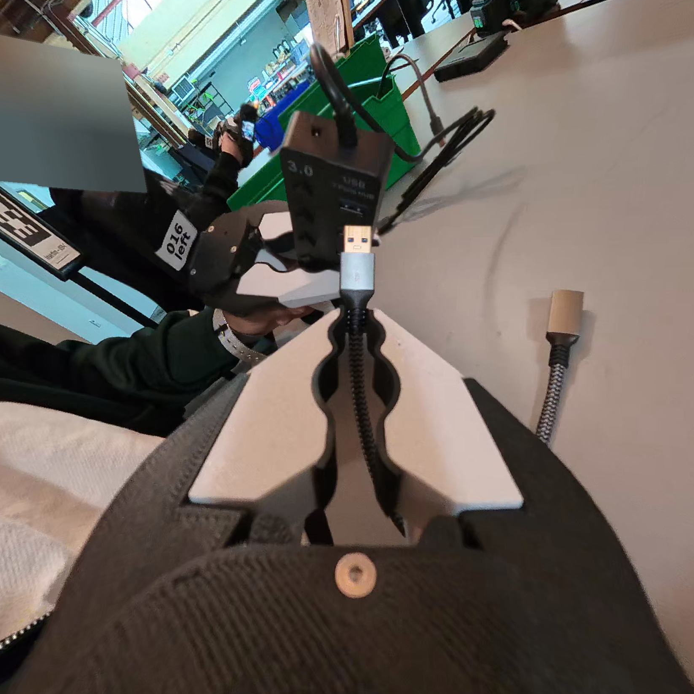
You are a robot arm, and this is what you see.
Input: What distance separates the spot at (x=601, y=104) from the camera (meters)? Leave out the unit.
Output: 0.291
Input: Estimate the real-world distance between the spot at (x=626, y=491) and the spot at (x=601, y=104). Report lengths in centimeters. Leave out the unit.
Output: 33.5
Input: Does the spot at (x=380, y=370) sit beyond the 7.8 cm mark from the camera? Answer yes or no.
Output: yes
